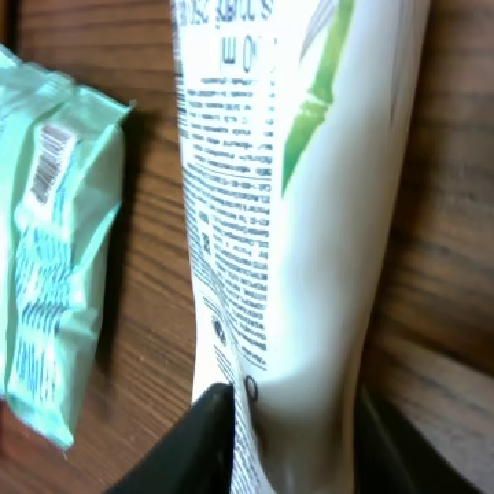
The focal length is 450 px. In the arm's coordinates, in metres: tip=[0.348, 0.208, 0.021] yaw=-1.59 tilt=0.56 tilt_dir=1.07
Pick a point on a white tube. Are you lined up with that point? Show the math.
White tube: pixel (299, 67)
Going straight down, the gripper lands at: (292, 408)
Offset right in the picture: about 0.004 m
Offset up in the picture: about 0.067 m
Picture right, in the arm's axes = (cos(yaw), sin(yaw)) = (cos(-1.59), sin(-1.59)) = (-0.019, -1.000)
Picture up, in the arm's axes = (-sin(yaw), cos(yaw)) = (1.000, -0.019)
Move = offset right * picture right + offset up * picture up = 0.004 * (-0.019, -1.000) + 0.067 * (1.000, -0.019) = (0.067, -0.005) m
New position = tip + move = (0.348, 0.208) + (0.067, -0.005) = (0.415, 0.203) m
Length of the move = sqrt(0.067^2 + (-0.005)^2) = 0.067 m
Lined up (within 0.02 m)? 0.067 >= 0.02, so no
